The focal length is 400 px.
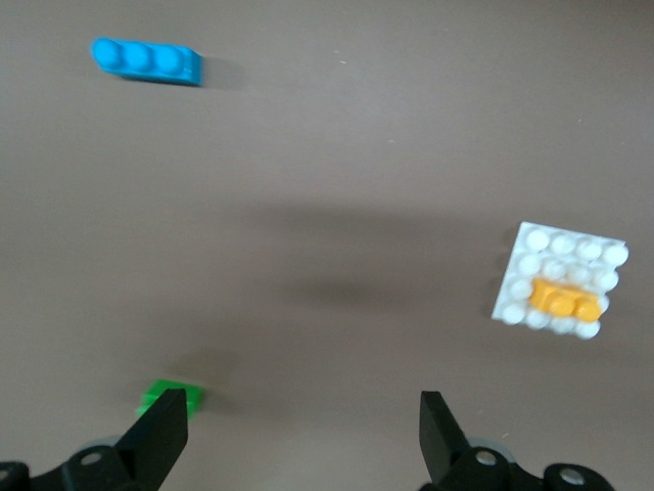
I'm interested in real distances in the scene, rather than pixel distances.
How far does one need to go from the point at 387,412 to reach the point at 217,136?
43.0 centimetres

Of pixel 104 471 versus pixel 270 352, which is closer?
pixel 104 471

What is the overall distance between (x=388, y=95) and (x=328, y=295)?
0.25 meters

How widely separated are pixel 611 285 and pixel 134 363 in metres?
0.62

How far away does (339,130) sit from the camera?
0.46m

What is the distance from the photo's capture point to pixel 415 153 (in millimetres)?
462

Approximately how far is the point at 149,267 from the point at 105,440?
0.927 ft

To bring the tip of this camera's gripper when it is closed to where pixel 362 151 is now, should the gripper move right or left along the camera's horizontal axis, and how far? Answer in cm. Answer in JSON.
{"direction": "right", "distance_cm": 4.8}

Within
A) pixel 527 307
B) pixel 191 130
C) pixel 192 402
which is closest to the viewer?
pixel 191 130

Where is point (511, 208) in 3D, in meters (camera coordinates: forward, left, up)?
(0.476, -0.219, 0.050)

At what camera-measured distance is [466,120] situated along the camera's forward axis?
0.45 m

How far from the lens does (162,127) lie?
0.46m

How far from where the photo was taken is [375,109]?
1.479 ft

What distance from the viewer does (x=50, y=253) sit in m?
0.51

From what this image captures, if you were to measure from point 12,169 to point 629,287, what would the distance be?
2.565ft

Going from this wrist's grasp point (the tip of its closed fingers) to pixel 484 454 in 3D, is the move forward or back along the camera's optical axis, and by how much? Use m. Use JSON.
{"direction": "back", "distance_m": 0.061}

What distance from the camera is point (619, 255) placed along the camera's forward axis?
46.3 cm

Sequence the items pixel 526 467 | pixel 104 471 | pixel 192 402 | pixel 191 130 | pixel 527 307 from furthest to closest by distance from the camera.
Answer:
pixel 526 467 > pixel 192 402 > pixel 527 307 > pixel 191 130 > pixel 104 471

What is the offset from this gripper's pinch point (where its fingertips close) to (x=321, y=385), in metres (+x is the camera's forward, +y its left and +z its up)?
(0.382, 0.002, -0.124)

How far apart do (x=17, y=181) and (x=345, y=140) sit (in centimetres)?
40.7

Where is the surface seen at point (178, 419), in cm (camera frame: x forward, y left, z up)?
(14.8, 5.7, -6.4)

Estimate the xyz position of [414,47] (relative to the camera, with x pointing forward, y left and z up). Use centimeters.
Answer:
(43.3, -9.3, 22.2)

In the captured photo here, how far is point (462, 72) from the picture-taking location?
0.44 metres

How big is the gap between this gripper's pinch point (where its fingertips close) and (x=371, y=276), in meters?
0.34

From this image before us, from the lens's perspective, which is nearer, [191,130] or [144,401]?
[191,130]

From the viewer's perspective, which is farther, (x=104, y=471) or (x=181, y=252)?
(x=181, y=252)

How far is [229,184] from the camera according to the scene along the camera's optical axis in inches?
18.84
